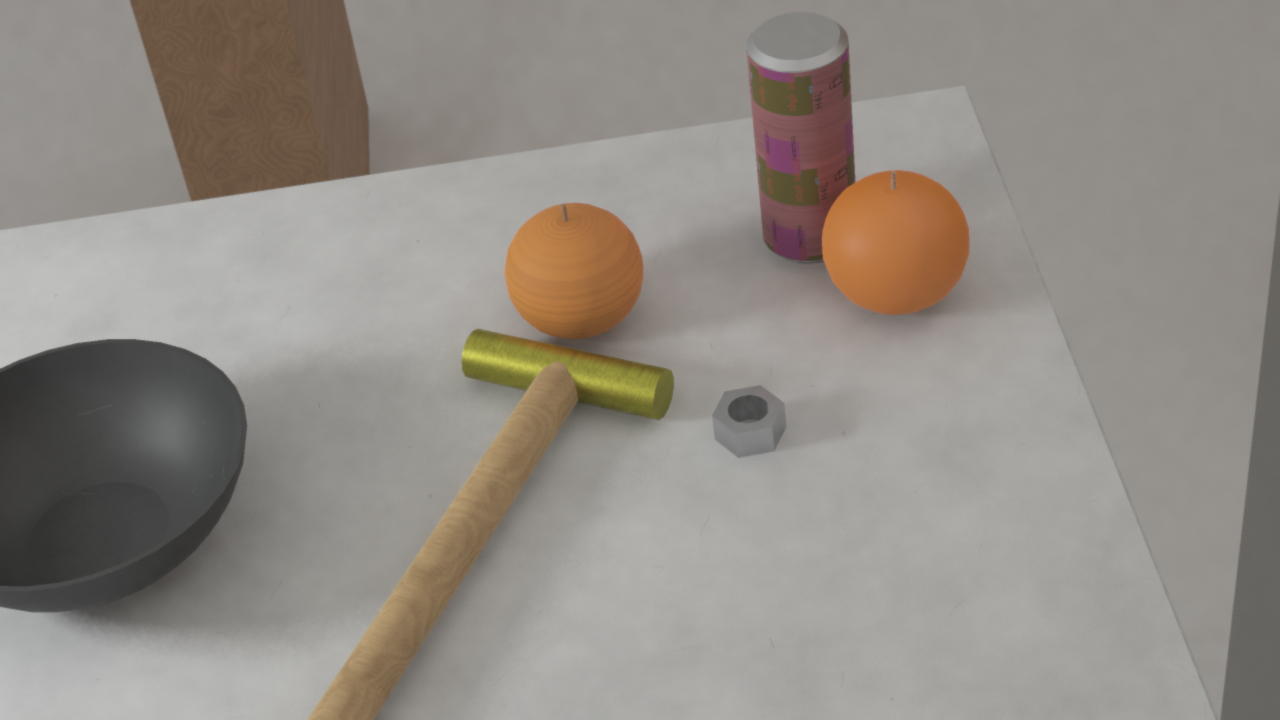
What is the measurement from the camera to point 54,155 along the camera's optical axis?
9.694 ft

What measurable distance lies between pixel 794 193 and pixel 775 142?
0.033m

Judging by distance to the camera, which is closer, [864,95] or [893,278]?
[893,278]

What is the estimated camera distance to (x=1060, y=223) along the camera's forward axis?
102.82 inches

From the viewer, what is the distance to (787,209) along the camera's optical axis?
3.802 feet

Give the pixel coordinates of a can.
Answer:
(800, 128)

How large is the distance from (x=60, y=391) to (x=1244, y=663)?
95.7cm

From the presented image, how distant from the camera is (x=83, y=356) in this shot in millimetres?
1111

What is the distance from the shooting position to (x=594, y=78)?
116.34 inches

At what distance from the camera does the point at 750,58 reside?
1.112m

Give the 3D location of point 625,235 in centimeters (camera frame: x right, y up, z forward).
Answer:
(-0.8, 6.6, 113.1)

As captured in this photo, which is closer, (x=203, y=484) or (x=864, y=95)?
(x=203, y=484)

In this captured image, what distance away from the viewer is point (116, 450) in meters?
1.115

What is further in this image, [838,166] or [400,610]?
[838,166]

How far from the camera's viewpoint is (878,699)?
95.2 cm

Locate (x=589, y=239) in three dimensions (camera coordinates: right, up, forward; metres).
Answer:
(-0.026, 0.063, 1.117)

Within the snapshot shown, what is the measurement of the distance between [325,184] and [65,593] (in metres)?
0.379

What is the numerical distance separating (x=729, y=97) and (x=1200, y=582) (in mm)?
1027

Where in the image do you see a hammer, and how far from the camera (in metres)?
[486, 496], 1.041 metres
